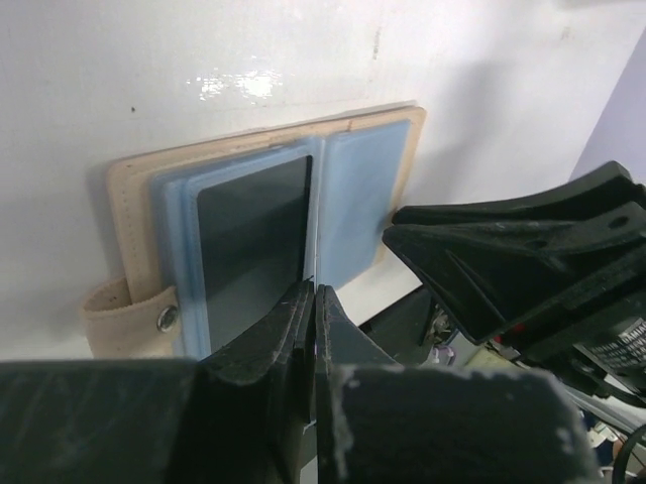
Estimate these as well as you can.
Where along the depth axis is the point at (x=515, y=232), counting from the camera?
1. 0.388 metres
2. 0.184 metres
2

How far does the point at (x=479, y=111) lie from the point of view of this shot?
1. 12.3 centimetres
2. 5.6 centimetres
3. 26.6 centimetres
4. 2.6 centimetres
3

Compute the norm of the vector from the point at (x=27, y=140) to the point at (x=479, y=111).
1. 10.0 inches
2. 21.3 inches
1

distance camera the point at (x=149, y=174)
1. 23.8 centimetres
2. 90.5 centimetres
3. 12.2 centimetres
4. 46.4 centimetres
3

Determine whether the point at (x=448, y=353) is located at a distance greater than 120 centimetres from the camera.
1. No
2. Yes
1

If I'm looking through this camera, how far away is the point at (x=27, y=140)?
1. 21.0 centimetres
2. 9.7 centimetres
2

